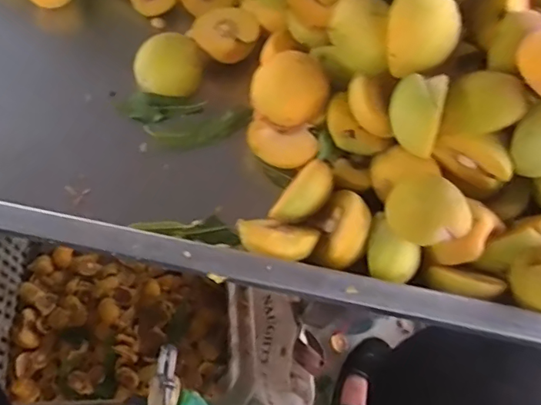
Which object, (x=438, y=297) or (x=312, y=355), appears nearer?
(x=438, y=297)

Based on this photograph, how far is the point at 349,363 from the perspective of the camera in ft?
1.969

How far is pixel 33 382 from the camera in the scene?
0.706 m

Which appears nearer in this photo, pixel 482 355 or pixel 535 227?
pixel 535 227

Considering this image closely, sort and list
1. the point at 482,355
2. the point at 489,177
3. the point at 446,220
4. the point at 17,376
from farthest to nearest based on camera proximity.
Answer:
the point at 17,376
the point at 482,355
the point at 489,177
the point at 446,220

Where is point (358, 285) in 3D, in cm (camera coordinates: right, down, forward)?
(6.2, 6.0, 37.9)

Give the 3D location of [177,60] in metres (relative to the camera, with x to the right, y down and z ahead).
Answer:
(-0.091, -0.139, 0.483)

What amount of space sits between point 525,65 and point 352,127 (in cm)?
12.5

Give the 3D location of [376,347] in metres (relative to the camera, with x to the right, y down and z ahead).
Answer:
(0.116, 0.162, 0.586)

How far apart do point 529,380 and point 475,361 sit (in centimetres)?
5.6

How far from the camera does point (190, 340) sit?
0.717 m

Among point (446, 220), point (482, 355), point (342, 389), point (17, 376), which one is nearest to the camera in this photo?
point (446, 220)

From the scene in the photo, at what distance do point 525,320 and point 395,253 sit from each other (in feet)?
0.320

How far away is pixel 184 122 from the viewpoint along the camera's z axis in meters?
0.479

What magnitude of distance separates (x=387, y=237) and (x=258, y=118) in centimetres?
15.4

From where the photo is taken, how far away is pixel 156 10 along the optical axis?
0.525 meters

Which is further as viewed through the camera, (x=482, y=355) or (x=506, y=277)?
(x=482, y=355)

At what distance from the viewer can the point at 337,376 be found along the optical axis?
1.971ft

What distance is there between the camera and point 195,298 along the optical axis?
0.741 m

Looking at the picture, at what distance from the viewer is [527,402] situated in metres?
0.431

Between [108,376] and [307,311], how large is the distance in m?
0.299

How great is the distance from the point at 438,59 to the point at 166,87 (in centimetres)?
24.3

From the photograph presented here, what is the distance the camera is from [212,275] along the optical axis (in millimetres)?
376
